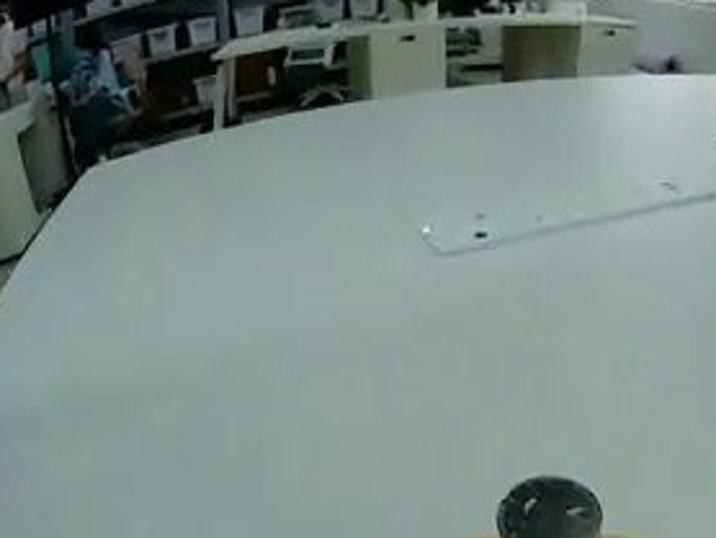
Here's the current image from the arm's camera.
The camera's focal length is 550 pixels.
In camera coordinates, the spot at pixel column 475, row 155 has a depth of 0.62 metres.
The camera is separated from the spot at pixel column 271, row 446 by 0.27 metres.
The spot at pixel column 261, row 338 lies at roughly 0.36 metres from the camera.
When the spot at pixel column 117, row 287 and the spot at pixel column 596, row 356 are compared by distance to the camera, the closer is the spot at pixel column 596, row 356.
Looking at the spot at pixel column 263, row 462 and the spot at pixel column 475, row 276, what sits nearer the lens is the spot at pixel column 263, row 462.
